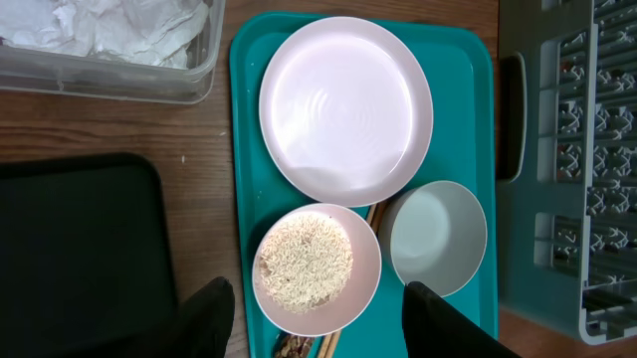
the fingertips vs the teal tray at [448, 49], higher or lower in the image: Lower.
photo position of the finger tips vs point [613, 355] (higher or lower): Higher.
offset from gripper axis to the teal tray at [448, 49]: Right by 151 mm / up by 44 mm.
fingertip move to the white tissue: Left by 138 mm / up by 66 mm / forward by 198 mm.
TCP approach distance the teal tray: 336 mm.
